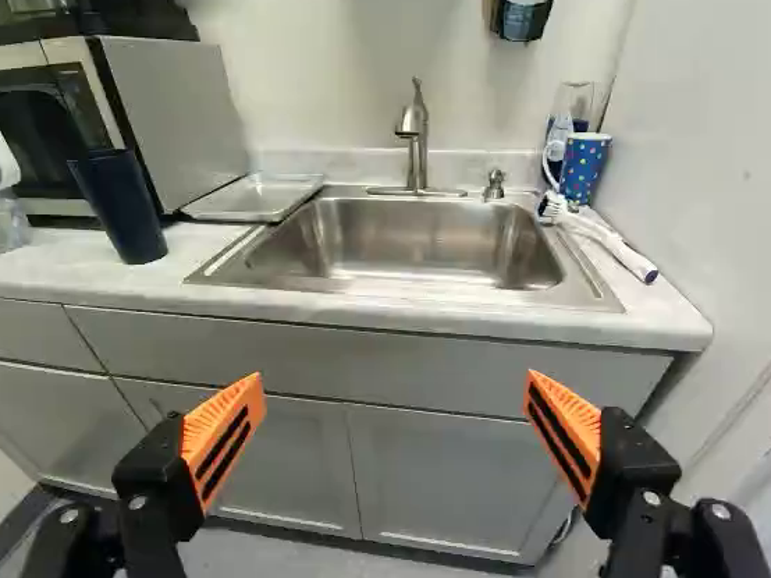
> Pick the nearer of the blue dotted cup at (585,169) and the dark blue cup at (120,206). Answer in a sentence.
Comparing the blue dotted cup at (585,169) with the dark blue cup at (120,206), the nearer to the camera is the dark blue cup.
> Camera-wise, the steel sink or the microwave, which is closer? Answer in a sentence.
Comparing the steel sink with the microwave, the nearer to the camera is the microwave.
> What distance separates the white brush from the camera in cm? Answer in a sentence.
The range from the camera to the white brush is 57.2 cm.
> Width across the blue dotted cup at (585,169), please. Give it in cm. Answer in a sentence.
Edge to edge, the blue dotted cup at (585,169) spans 8.0 cm.
